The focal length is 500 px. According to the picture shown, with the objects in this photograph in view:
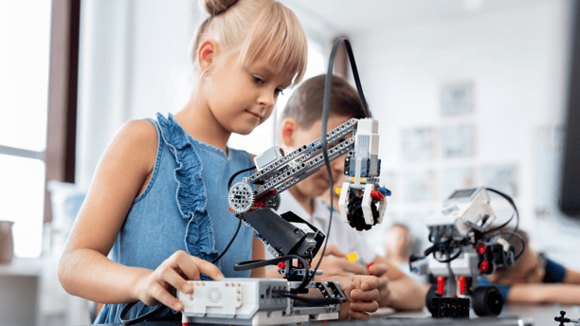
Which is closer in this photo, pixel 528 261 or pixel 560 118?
pixel 560 118

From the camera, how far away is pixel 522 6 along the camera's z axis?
3574 millimetres

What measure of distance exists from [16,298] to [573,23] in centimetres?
209

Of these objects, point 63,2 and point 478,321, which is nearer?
point 478,321

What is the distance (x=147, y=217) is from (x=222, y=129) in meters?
0.21

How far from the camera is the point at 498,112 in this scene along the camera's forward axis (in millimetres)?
3577

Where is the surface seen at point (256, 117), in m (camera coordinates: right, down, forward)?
(-0.06, -0.08, 0.87)

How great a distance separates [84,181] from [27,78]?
1.61ft

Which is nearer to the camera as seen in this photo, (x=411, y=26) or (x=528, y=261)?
(x=528, y=261)

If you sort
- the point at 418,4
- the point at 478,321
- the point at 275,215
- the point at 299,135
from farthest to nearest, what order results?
the point at 418,4
the point at 299,135
the point at 275,215
the point at 478,321

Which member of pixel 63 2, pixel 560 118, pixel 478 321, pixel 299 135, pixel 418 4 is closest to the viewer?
pixel 560 118

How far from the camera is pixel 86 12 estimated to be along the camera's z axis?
2.32 m

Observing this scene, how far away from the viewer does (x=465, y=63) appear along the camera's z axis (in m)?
3.72

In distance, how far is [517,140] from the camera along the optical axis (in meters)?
3.47

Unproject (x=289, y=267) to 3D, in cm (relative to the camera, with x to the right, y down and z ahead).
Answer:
(0, 14, 69)

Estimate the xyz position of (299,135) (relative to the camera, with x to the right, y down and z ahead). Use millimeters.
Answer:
(23, -68, 1271)

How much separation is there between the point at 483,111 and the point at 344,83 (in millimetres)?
2753

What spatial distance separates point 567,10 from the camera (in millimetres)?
303

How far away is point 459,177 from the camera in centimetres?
366

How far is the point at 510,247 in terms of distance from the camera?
104 cm

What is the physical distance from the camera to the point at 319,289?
69cm

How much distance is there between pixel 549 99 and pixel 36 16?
227 centimetres

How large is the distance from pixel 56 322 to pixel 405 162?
2691 millimetres
